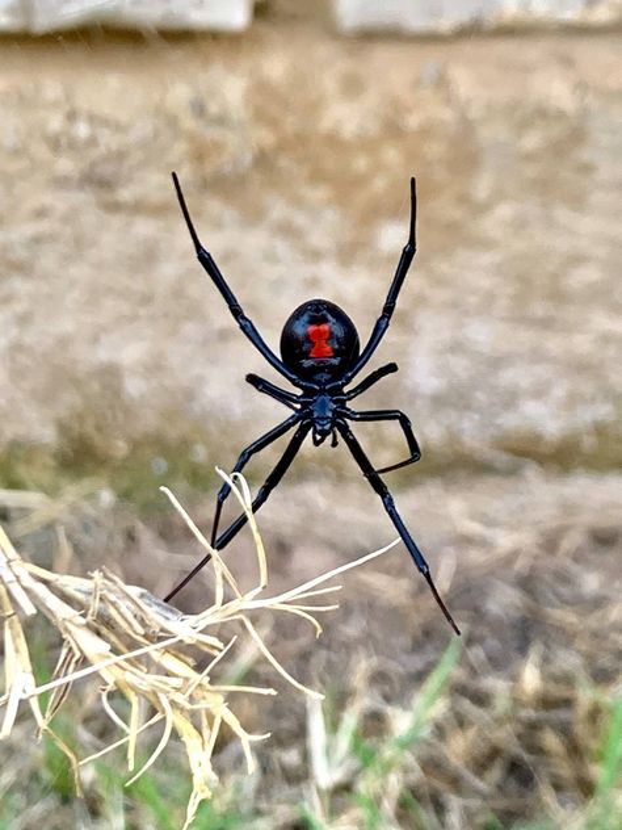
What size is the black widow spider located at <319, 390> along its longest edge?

I'd say 4.2 centimetres.

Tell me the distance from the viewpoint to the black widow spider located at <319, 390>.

Close to 14.3 centimetres.

